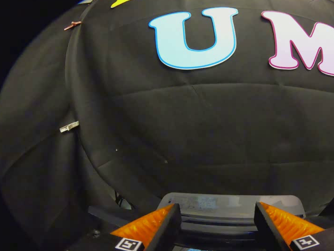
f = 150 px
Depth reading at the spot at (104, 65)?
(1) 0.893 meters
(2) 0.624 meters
2
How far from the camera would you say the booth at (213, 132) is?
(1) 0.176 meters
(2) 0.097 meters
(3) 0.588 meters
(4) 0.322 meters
3
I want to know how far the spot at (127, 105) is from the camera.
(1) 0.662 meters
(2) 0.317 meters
1
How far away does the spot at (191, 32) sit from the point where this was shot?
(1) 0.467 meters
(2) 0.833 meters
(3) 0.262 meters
1
